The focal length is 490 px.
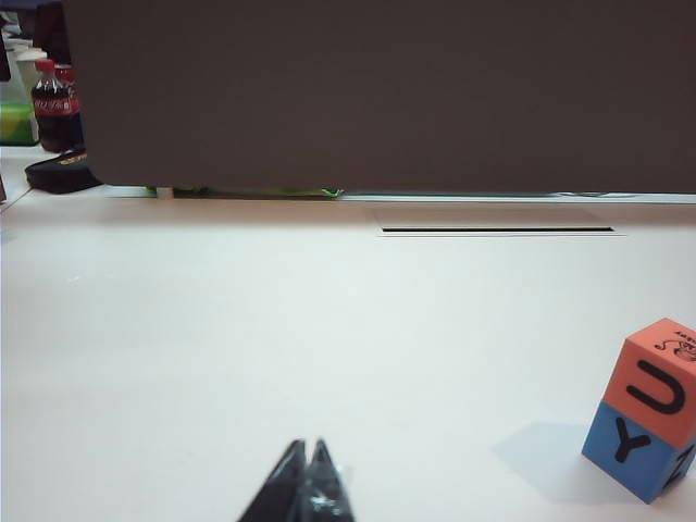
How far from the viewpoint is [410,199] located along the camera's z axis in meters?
0.837

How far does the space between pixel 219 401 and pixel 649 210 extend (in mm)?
822

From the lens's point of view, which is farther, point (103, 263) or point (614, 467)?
point (103, 263)

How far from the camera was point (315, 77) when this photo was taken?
2.260 feet

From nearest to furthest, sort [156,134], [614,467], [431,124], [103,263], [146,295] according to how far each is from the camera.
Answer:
[614,467] → [146,295] → [103,263] → [156,134] → [431,124]

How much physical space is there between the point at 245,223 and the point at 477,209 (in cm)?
37.9

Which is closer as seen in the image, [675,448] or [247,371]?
[675,448]

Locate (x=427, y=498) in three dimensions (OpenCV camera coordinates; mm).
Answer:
(44, 147, 309)

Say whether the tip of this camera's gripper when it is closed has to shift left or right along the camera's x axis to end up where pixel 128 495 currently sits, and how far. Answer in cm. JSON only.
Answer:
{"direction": "left", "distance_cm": 12.7}

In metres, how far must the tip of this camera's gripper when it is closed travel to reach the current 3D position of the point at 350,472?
0.248

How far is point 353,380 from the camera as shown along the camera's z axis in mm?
406

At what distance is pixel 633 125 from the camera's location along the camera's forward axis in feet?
2.609

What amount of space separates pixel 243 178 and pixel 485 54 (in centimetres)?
39.6

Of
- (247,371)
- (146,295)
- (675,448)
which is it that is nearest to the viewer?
(675,448)

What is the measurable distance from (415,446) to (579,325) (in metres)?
0.256

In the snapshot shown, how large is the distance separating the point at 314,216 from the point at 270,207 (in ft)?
0.252

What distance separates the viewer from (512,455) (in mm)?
346

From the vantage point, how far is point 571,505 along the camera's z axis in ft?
1.024

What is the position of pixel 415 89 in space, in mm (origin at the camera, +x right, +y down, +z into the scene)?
(85, -250, 716)

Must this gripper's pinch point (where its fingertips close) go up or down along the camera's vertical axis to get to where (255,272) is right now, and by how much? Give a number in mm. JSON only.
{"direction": "up", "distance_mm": 26}

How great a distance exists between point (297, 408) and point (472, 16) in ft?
1.910

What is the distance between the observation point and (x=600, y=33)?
0.718 metres

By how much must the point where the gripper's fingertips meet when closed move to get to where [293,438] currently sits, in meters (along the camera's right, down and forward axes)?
(-0.036, 0.085, 0.250)

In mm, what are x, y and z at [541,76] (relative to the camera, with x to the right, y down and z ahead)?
(271, -274, 733)

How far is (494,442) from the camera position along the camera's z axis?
0.355 m

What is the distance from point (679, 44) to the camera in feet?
2.432
